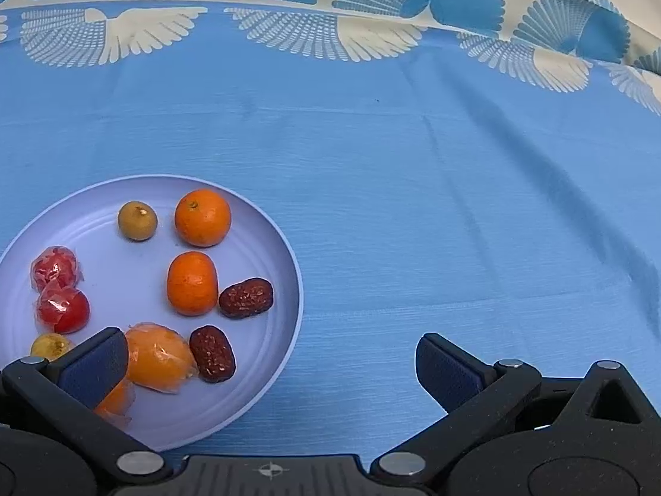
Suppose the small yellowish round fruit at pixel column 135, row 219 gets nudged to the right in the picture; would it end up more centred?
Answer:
yes
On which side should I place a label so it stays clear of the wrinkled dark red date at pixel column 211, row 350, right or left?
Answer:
right
